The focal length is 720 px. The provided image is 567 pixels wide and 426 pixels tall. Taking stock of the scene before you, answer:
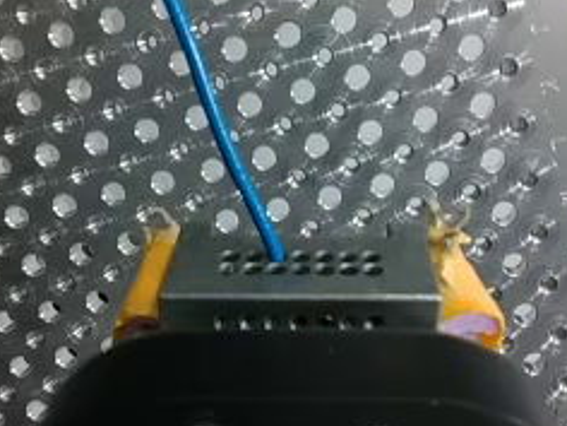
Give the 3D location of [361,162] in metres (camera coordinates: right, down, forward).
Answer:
(0.029, -0.019, 0.263)

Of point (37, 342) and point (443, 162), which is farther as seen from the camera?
point (37, 342)

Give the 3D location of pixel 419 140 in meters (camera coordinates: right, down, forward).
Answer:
(0.049, -0.026, 0.259)

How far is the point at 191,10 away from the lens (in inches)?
10.12

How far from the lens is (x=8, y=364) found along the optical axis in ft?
0.99

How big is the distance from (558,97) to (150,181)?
0.496 ft

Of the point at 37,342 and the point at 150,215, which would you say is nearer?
the point at 150,215

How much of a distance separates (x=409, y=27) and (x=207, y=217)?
102mm

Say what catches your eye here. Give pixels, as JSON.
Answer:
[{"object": "connector", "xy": [301, 277]}, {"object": "blue cable", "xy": [210, 97]}]

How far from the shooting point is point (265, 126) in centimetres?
26.4

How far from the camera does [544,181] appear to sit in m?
0.26

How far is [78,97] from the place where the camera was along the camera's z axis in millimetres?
270

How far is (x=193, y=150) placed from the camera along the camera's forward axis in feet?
0.88

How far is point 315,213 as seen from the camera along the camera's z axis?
0.27 metres

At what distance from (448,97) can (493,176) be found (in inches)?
1.31

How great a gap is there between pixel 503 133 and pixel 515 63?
0.02 meters

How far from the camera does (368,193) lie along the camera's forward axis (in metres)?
0.27

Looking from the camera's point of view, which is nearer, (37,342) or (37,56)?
(37,56)
